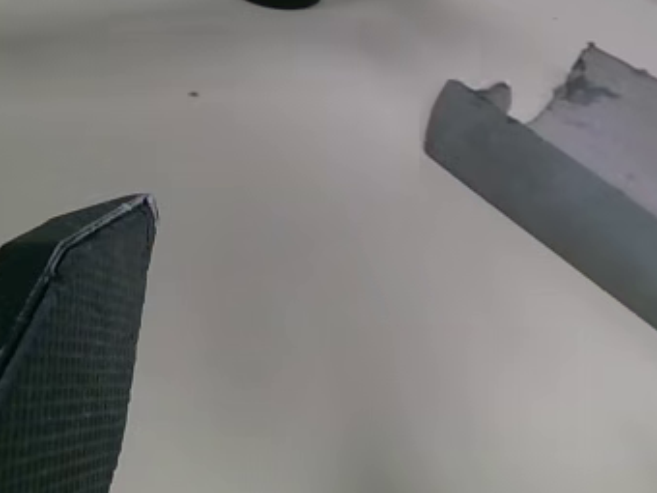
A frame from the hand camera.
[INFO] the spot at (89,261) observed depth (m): 0.08
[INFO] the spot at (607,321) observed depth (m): 0.28
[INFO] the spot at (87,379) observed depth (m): 0.08
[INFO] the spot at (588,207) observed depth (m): 0.29
